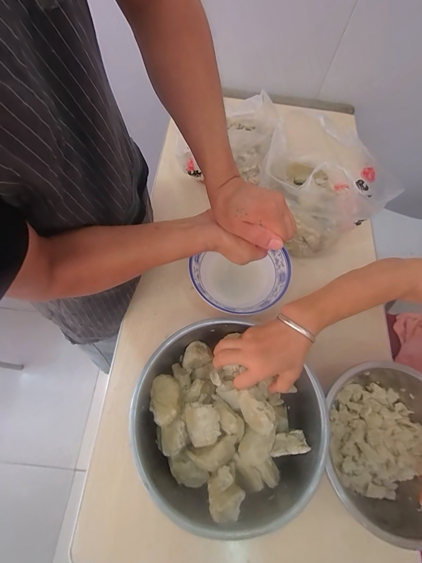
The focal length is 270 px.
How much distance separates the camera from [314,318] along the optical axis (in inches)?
15.50

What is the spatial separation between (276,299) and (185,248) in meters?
0.23

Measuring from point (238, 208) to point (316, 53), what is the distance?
790 mm

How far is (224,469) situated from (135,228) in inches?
14.13

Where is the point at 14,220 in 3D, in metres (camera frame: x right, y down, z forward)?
(-0.188, -0.058, 0.256)

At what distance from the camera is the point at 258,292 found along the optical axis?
555 mm

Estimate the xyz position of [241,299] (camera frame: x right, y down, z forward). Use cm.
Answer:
(6.2, 3.6, 54.4)

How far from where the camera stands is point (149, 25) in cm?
27.8

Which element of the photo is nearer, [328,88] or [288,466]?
[288,466]

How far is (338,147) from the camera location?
59.2cm

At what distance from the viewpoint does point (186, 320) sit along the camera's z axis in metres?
0.54

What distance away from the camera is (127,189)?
353 mm

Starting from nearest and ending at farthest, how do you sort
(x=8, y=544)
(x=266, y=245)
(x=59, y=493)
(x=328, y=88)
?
(x=266, y=245) < (x=328, y=88) < (x=8, y=544) < (x=59, y=493)

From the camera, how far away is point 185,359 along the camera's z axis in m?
0.47

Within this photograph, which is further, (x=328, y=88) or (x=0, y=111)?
(x=328, y=88)

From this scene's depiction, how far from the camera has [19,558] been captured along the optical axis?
48.84 inches

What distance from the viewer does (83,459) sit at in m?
1.05

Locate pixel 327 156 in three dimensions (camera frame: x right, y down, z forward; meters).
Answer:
(0.265, -0.285, 0.610)

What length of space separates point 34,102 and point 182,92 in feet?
0.57

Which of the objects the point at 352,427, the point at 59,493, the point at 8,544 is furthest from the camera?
the point at 59,493

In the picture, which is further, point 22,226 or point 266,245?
point 266,245

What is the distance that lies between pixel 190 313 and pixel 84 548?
1.280ft

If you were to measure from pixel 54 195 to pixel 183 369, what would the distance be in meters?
0.34
